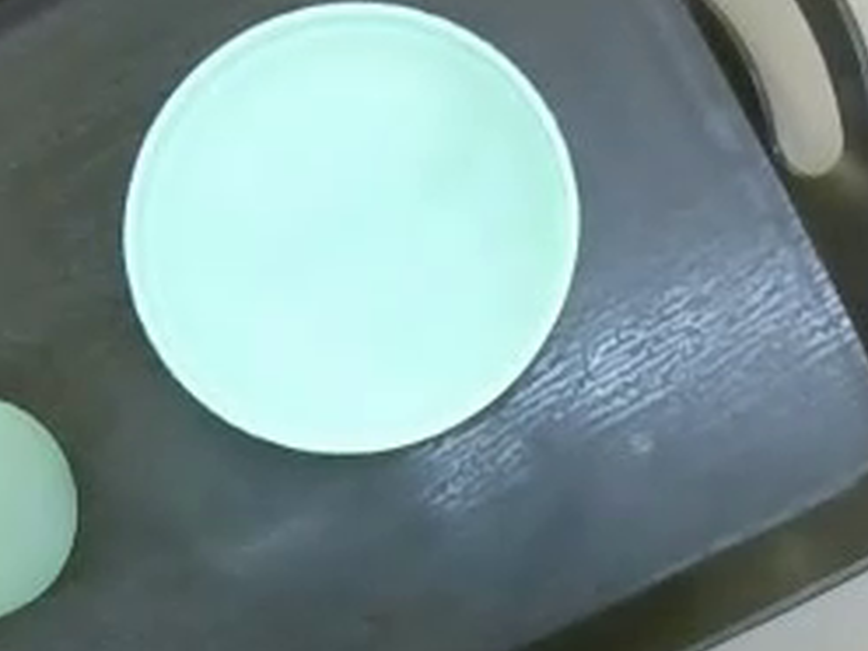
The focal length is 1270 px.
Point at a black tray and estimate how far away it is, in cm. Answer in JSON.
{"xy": [278, 638], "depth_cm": 36.6}
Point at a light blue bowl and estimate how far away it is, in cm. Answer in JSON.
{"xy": [348, 194], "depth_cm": 32.0}
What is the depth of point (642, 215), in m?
0.357
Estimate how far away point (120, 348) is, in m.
0.374
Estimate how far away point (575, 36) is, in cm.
36.1
